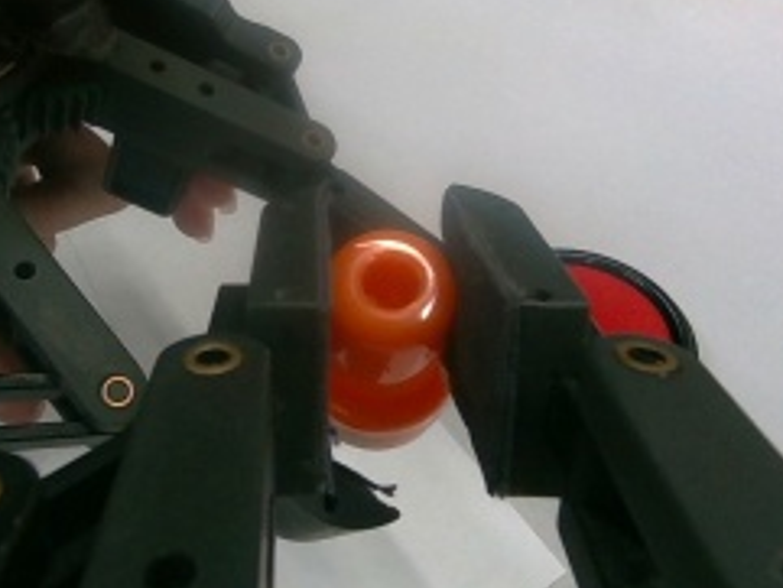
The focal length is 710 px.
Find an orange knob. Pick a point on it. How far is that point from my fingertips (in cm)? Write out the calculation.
Where the fingertips would meet: at (379, 248), depth ~ 11.2 cm
Orange knob: at (394, 281), depth ~ 9.6 cm
Ahead = object depth - fingertip depth = 9.6 - 11.2 = -1.6 cm
Right of the fingertips ~ 0.1 cm
Down from the fingertips ~ 0.3 cm
Total distance = sqrt(ahead**2 + right**2 + down**2) = sqrt((-1.6)**2 + 0.1**2 + 0.3**2) = 1.6 cm
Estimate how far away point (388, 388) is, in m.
0.096
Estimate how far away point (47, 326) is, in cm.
10.8
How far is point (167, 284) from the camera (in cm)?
26.0
